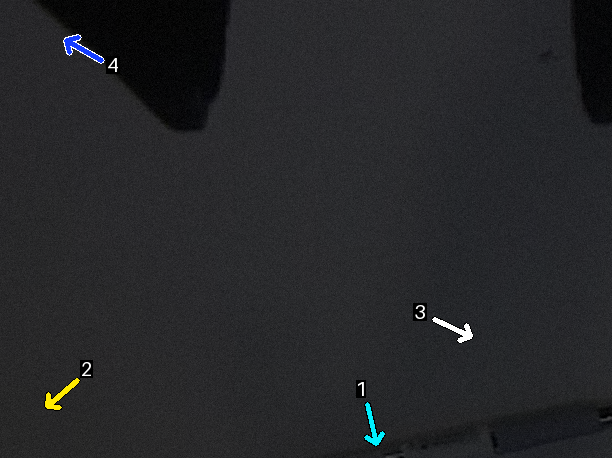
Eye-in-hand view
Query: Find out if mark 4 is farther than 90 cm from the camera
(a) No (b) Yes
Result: a
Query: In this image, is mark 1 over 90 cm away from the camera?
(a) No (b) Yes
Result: a
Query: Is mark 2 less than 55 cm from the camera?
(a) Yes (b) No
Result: a
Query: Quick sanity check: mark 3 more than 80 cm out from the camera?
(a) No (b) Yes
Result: a
